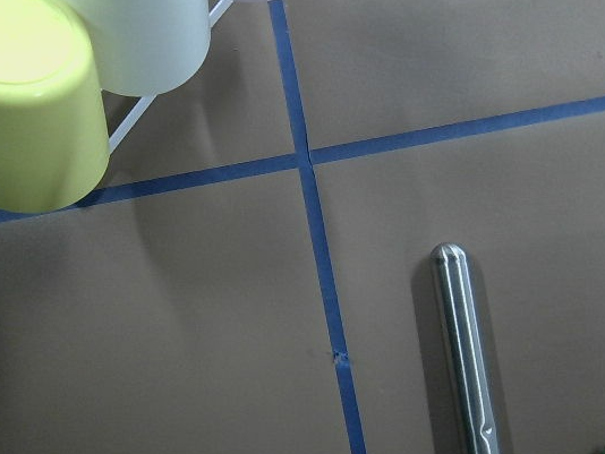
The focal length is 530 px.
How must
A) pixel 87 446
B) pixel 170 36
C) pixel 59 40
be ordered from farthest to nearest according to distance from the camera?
pixel 87 446 → pixel 170 36 → pixel 59 40

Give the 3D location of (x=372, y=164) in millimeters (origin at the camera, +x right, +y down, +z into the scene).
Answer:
(46, -41, 347)

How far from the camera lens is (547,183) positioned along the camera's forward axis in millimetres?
350

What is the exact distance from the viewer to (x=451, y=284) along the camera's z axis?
0.331 metres

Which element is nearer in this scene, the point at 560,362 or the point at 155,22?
the point at 155,22

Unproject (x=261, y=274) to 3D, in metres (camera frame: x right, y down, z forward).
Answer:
(-0.027, 0.031, 0.344)

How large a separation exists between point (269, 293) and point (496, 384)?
0.529 ft

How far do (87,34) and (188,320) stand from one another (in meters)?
0.190

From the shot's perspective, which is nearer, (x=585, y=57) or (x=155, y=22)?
(x=155, y=22)

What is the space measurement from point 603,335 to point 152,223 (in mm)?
306

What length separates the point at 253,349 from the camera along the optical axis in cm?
34.2

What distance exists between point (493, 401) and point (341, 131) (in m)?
0.203

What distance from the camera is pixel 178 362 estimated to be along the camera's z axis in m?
0.341

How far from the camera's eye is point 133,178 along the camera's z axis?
1.128 feet

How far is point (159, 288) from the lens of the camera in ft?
1.122

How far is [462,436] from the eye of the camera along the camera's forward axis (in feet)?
1.088

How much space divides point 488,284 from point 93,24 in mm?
273

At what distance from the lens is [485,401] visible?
0.327 m

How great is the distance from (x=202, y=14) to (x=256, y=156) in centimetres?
11.4

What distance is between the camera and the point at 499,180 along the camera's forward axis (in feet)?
1.146

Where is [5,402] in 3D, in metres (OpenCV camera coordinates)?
(-0.194, 0.115, 0.337)

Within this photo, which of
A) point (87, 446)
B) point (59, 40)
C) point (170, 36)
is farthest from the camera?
point (87, 446)

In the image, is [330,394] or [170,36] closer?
[170,36]
